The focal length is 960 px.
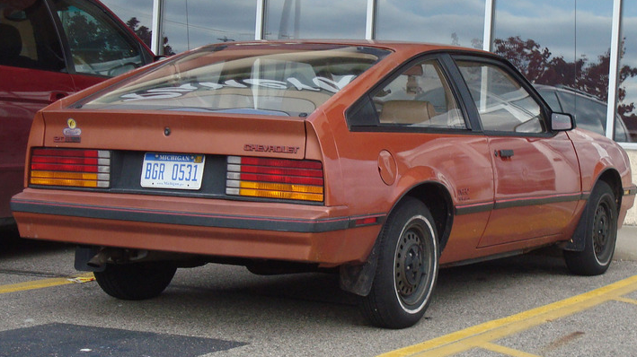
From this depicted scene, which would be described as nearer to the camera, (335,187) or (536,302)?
(335,187)

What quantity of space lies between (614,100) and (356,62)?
5.48 meters

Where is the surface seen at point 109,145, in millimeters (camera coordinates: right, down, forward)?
(-954, -149, 4397)

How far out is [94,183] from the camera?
444cm

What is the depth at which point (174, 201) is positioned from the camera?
13.8 feet

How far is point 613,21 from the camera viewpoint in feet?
31.3

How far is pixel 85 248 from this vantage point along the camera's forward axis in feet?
15.5

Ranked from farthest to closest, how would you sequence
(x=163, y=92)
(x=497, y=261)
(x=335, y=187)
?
(x=497, y=261)
(x=163, y=92)
(x=335, y=187)

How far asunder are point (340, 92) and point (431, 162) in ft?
2.16

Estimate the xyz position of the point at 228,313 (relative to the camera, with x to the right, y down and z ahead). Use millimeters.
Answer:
(-456, 686, 4896)

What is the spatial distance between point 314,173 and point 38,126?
4.86 ft

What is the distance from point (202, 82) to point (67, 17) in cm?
254

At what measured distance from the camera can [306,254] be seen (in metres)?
4.03

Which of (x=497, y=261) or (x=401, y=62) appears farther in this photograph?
(x=497, y=261)

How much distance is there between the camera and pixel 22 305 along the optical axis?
4.99 m

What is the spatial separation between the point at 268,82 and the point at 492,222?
154 centimetres

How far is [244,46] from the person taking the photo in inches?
213

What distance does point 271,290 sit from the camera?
18.6ft

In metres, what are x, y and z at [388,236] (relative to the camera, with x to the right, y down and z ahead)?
(0.32, 0.27, 4.42)

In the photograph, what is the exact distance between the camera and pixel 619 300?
5.62 meters

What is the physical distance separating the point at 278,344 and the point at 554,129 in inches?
106

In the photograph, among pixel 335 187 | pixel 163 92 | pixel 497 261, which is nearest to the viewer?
pixel 335 187

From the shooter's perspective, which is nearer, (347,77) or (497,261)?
(347,77)
